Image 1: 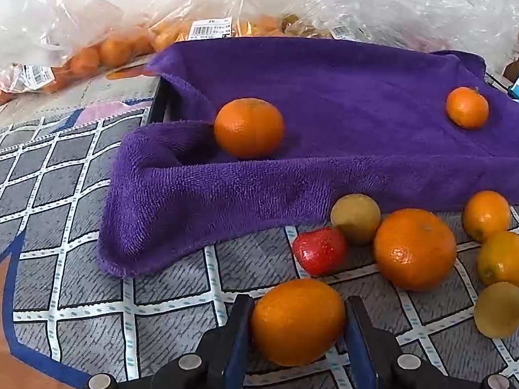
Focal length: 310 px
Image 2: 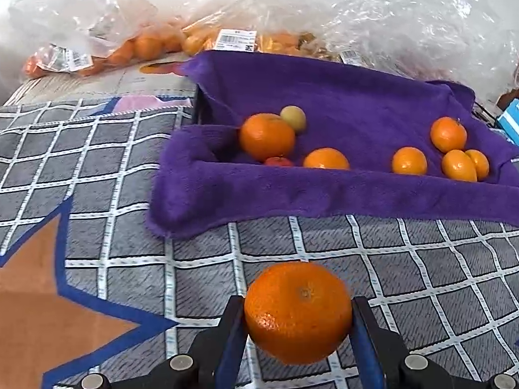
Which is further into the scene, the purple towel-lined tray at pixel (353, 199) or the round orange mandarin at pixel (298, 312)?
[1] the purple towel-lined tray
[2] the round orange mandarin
1
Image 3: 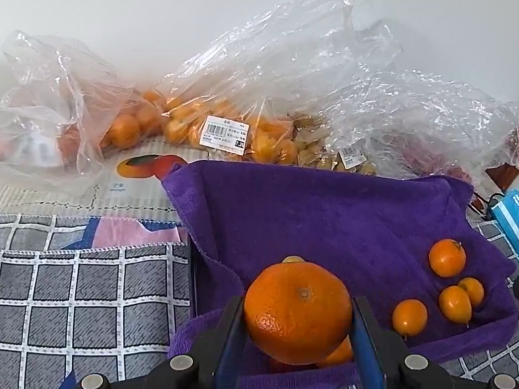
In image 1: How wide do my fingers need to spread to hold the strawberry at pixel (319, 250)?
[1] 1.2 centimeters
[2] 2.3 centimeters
2
